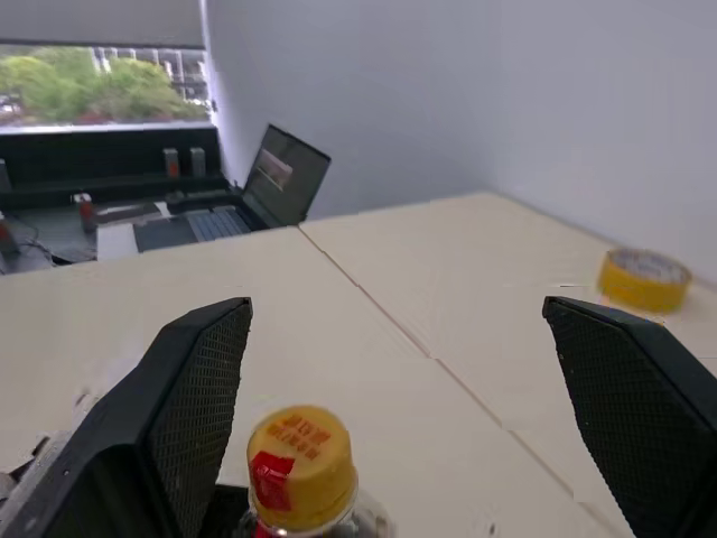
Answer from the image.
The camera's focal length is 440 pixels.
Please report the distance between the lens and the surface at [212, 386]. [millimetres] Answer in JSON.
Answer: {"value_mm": 77}
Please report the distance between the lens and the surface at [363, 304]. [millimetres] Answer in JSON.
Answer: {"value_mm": 487}
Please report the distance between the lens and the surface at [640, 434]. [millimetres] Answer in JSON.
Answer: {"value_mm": 69}
